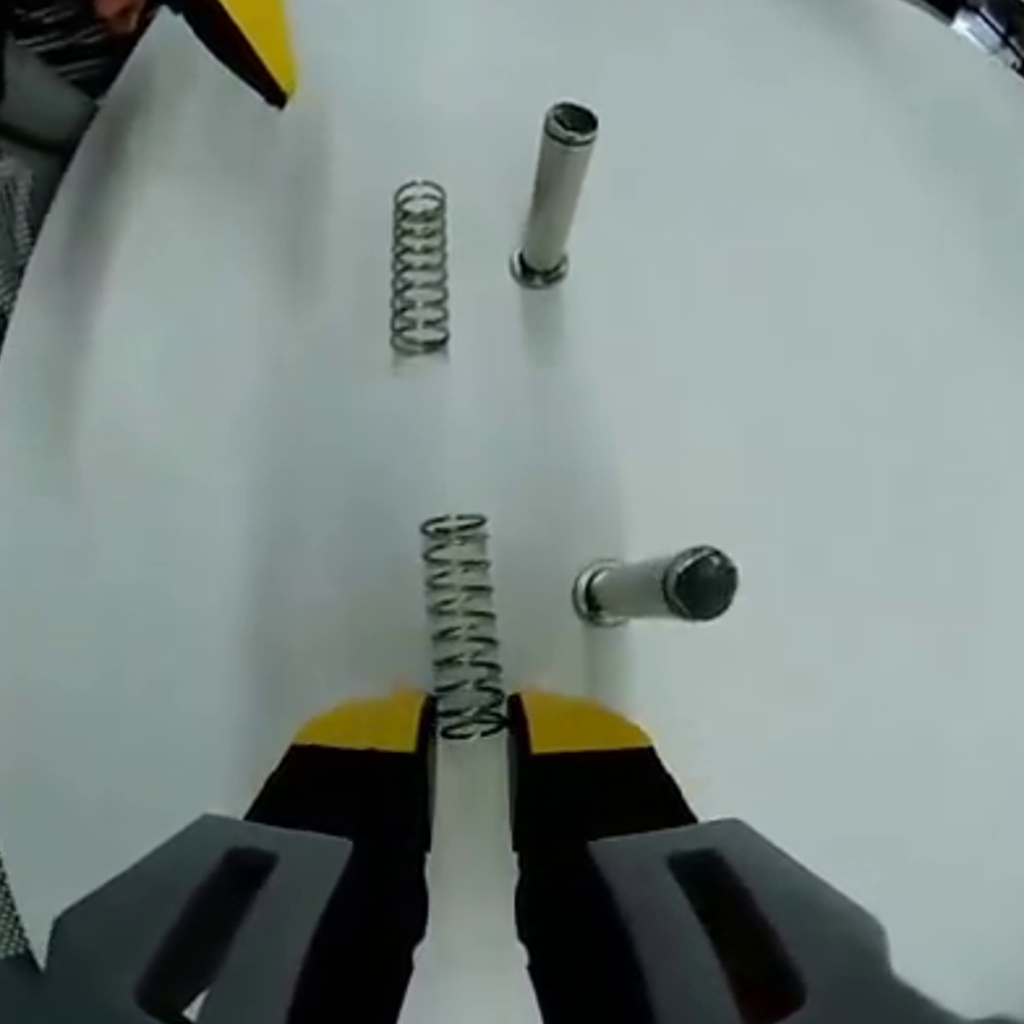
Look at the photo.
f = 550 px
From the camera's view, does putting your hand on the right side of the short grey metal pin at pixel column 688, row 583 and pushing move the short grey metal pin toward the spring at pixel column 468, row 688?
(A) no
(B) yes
(B) yes
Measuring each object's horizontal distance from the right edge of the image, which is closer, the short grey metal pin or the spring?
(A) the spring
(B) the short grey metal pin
(B) the short grey metal pin
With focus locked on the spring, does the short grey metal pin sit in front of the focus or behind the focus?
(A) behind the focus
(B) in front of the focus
(B) in front of the focus
